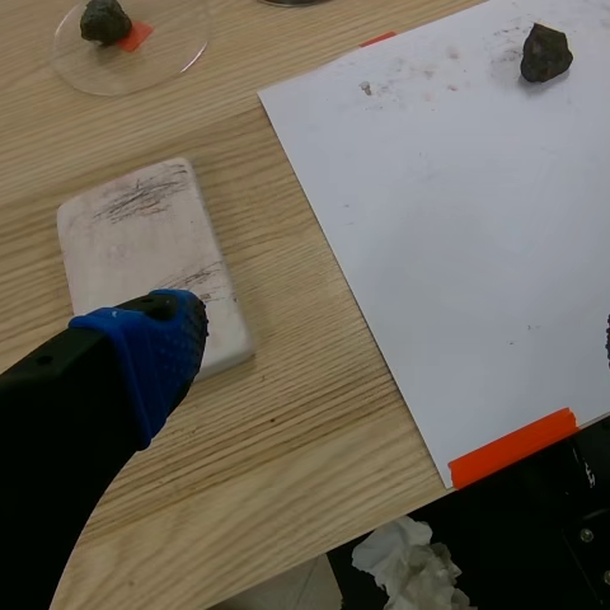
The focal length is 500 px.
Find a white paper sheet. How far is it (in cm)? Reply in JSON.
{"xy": [492, 206], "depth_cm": 22.1}
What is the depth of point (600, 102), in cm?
23.9
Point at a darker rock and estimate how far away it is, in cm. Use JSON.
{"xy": [545, 54], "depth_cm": 23.5}
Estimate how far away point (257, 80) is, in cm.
25.8
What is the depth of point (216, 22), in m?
0.277
